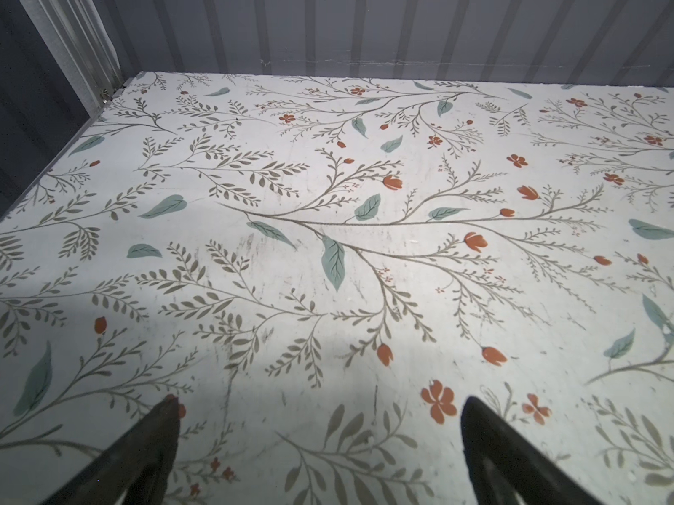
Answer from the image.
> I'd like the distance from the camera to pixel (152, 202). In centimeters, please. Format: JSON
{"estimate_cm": 20.4}
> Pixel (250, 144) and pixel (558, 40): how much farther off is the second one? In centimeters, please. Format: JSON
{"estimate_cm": 10.1}
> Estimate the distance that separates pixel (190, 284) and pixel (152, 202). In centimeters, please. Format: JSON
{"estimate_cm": 8.2}
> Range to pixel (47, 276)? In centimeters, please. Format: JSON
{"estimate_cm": 16.3}
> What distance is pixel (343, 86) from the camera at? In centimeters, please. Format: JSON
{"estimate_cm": 32.5}
